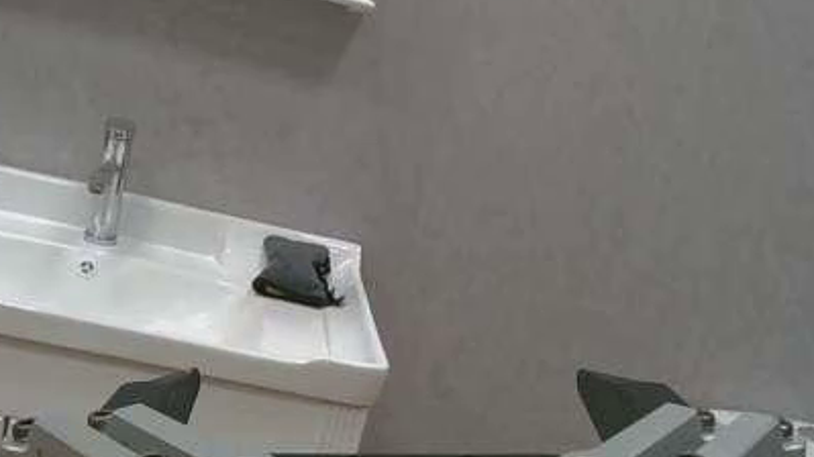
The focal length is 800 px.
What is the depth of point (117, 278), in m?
1.184
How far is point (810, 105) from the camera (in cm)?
135.9
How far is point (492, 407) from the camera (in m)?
1.417
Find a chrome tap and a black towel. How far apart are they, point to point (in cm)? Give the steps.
Chrome tap: pixel (119, 133), depth ≈ 118.2 cm
Black towel: pixel (294, 276), depth ≈ 116.3 cm
Gap in the image plane ≈ 33.5 cm
Depth gap = 118.2 − 116.3 = 1.9 cm
Distance = √(gap in the image plane² + depth gap²) = √(33.5² + 1.9²) = 33.6 cm
